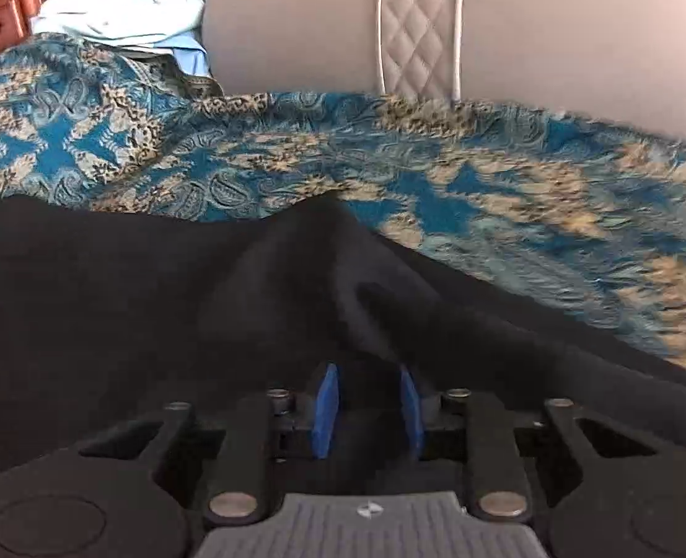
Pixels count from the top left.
i need the depth for the point at (136, 307)
(Unit: meters)
=> 0.223 m.
Need depth of the point at (7, 116) from the camera. (Unit: meters)
=> 0.401 m.
Can you tell how far the point at (78, 46) is from the camera? (Unit: meters)
=> 0.473 m.
Estimate how far the point at (633, 244) lies from the point at (57, 51) in the physical scene. (Unit: meters)
=> 0.631 m.
Work out how much farther the point at (633, 244) lies from the camera than the point at (272, 406) does. (Unit: meters)
=> 0.124 m.
